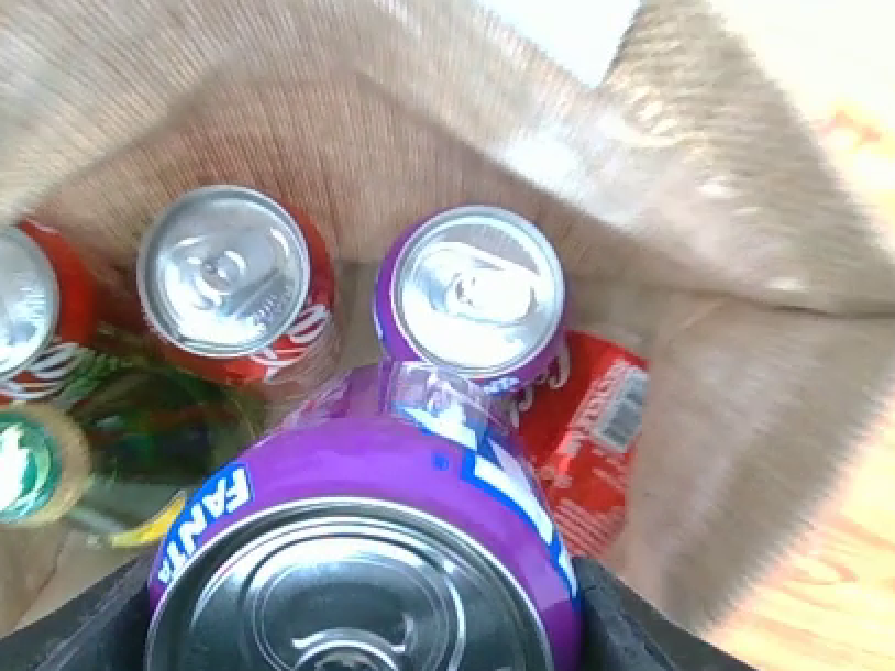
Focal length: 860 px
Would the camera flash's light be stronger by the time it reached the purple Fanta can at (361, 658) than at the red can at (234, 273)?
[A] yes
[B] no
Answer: [A]
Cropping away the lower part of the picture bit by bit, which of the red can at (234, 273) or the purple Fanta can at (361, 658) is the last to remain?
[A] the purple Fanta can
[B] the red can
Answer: [B]
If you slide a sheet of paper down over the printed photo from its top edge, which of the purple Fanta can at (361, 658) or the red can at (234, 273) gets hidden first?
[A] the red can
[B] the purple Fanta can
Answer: [A]
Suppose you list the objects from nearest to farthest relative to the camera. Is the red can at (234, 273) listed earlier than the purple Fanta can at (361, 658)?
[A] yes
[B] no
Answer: [B]
